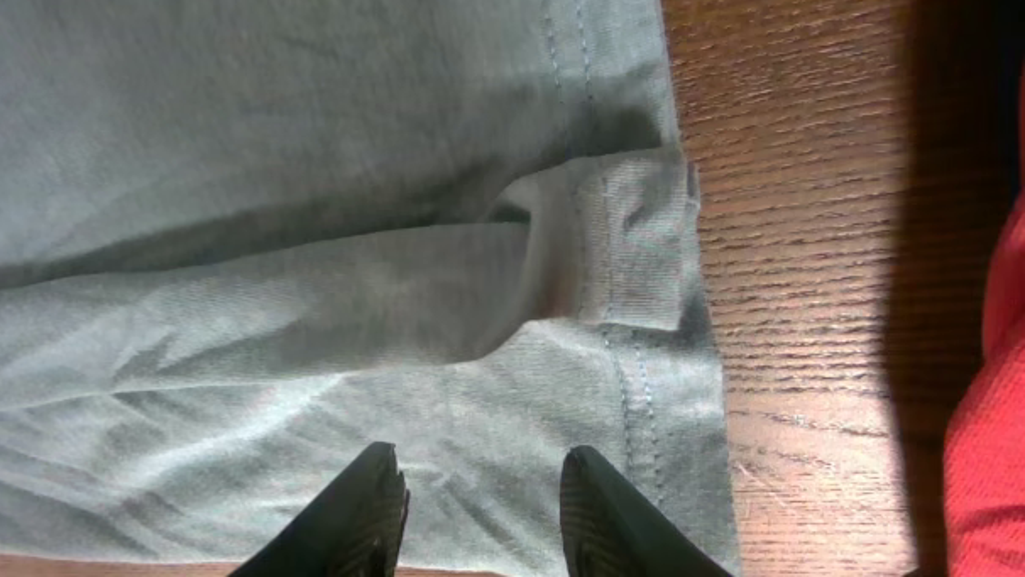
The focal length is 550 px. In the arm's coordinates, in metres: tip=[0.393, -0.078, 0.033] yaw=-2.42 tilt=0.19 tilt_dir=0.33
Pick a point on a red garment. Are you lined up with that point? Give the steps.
Red garment: pixel (985, 435)
Going straight down, the gripper lands at: (507, 363)
Offset right in the picture ≈ 0.091 m
Offset up in the picture ≈ 0.003 m
Picture right, in the arm's axes = (cos(yaw), sin(yaw)) = (cos(-2.42), sin(-2.42)) = (-0.751, -0.661)
Picture up, in the arm's axes = (-sin(yaw), cos(yaw)) = (0.661, -0.751)
Move = offset right × picture right + offset up × picture up = 0.091 × (-0.751, -0.661) + 0.003 × (0.661, -0.751) = (-0.066, -0.062) m
New position = tip + move = (0.393, -0.078) + (-0.066, -0.062) = (0.327, -0.140) m
Length of the move = √((-0.066)² + (-0.062)²) = 0.091 m
Lined up (within 0.02 m)? 0.091 ≥ 0.02, so no
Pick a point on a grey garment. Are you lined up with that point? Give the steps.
Grey garment: pixel (320, 190)
Going straight down, the gripper lands at: (507, 363)
Offset right in the picture ≈ -0.044 m
Offset up in the picture ≈ 0.039 m
Picture right, in the arm's axes = (cos(yaw), sin(yaw)) = (cos(-2.42), sin(-2.42)) = (-0.751, -0.661)
Picture up, in the arm's axes = (-sin(yaw), cos(yaw)) = (0.661, -0.751)
Move = offset right × picture right + offset up × picture up = -0.044 × (-0.751, -0.661) + 0.039 × (0.661, -0.751) = (0.059, 0.000) m
New position = tip + move = (0.393, -0.078) + (0.059, 0.000) = (0.452, -0.078) m
Length of the move = √(0.059² + 0.000²) = 0.059 m
Lined up (within 0.02 m)? 0.059 ≥ 0.02, so no
